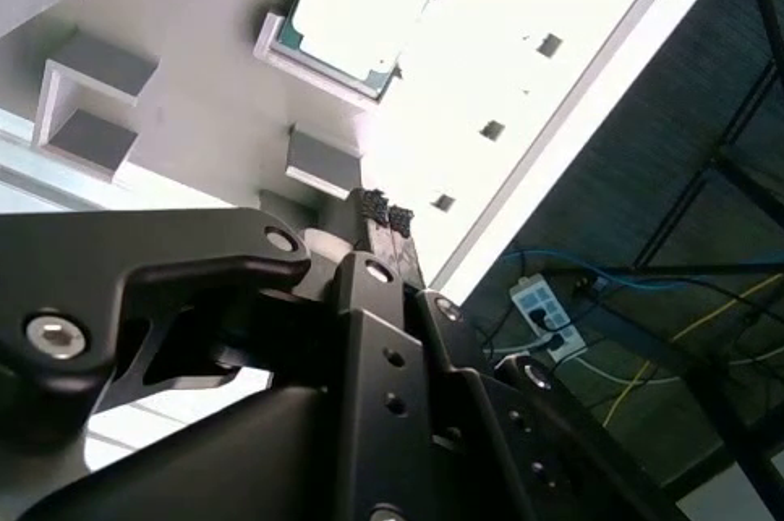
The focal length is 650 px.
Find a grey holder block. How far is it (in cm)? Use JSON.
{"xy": [88, 65], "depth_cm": 23.5}
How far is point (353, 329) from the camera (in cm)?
10.3
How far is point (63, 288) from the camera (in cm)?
8.1
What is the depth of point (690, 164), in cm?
113.1
